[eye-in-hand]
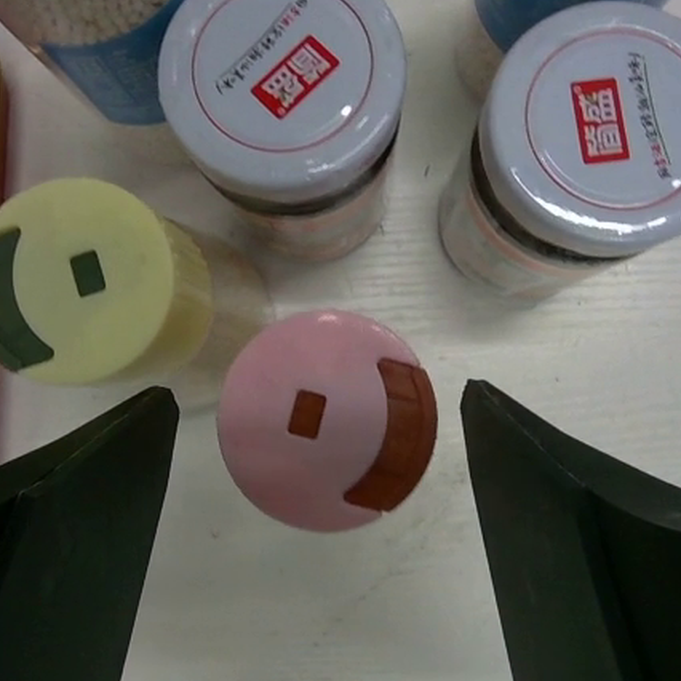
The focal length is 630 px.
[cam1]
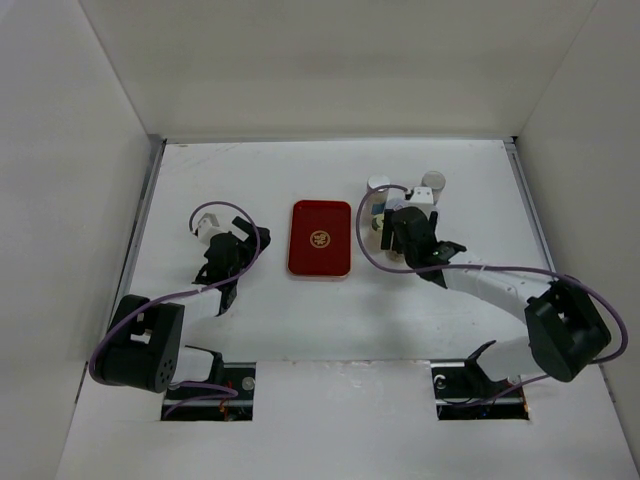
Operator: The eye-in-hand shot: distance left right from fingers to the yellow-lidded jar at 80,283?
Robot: left: 5.0 cm
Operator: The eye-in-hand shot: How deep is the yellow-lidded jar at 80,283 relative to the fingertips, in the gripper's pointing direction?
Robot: about 1.1 cm
